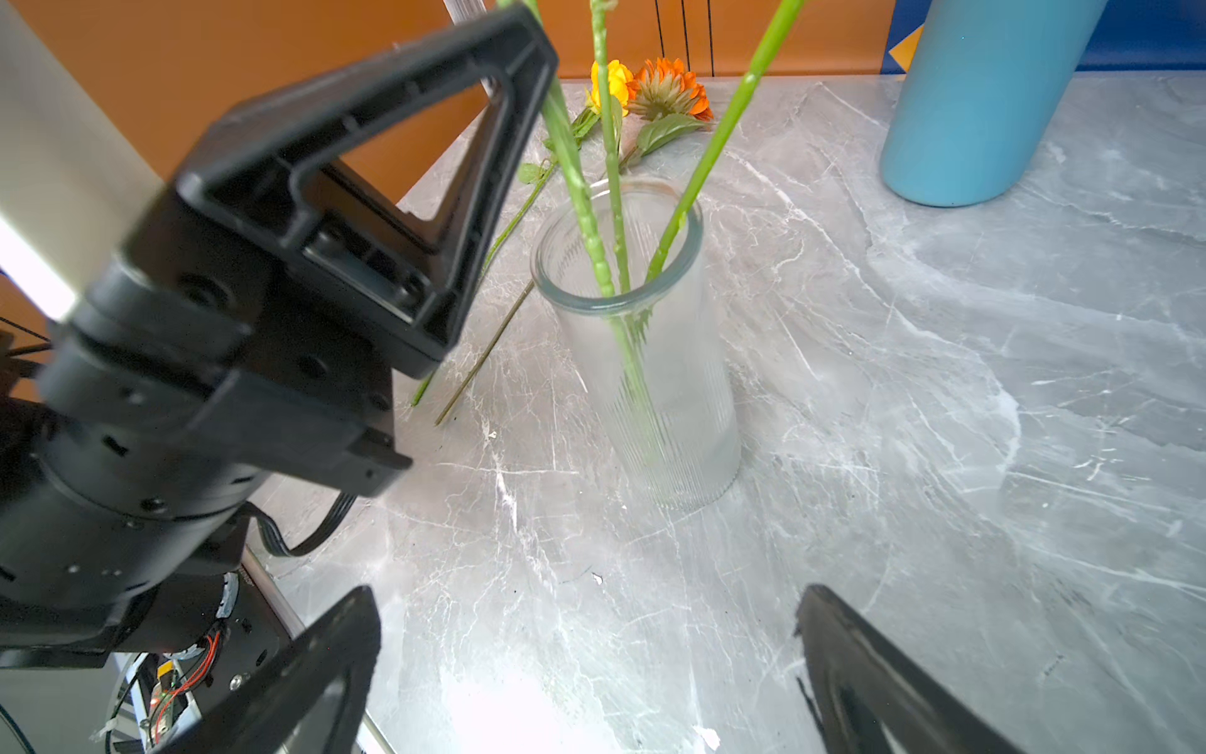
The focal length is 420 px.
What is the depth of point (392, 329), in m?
0.114
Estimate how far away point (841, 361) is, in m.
0.314
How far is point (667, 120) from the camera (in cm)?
48.3
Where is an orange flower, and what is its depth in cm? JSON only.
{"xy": [668, 87], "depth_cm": 47.5}
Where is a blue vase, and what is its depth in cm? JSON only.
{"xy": [999, 51], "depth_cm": 26.4}
